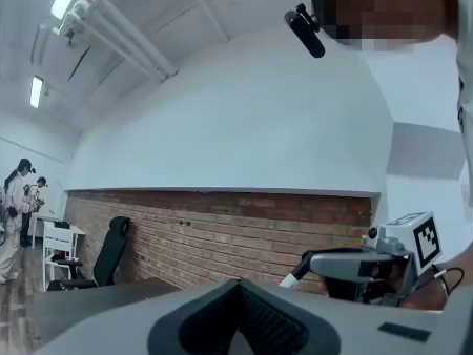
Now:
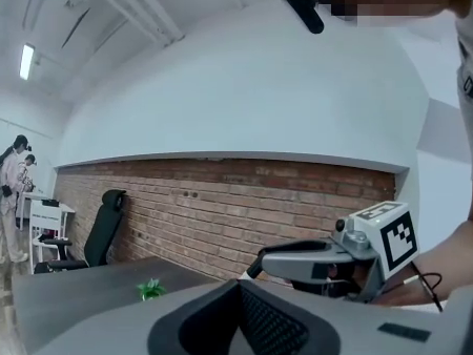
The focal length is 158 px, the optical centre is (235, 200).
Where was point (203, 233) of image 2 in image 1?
[195, 258]
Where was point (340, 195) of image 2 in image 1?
[314, 222]
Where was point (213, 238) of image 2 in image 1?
[204, 263]
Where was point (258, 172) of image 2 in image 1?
[240, 203]
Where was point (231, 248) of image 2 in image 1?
[219, 271]
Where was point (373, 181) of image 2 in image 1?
[347, 206]
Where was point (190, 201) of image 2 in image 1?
[185, 229]
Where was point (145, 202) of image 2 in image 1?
[147, 228]
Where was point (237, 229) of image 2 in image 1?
[223, 254]
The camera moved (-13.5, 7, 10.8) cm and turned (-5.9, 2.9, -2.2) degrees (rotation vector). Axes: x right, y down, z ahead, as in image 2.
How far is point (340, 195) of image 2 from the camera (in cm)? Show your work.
Same point in image 1: (314, 222)
Lens distortion: too large to triangulate
Depth by eye ≈ 66.9 cm
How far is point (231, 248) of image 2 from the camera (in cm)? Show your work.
Same point in image 1: (219, 271)
Lens distortion: small
Without the rotation = (219, 271) rotated by (5.9, -2.9, 2.2) degrees = (209, 252)
Disparity in x = 209 - 231 = -22 px
Pixels from centre = 209 - 235 = -26 px
Depth = (focal length × move right - pixels from centre × move ahead) / disparity = (158 × (-13.5) - (-26) × 10.8) / (-22) = (-2133 - (-280.8)) / (-22) = -1852.2 / (-22) = 84.2 cm
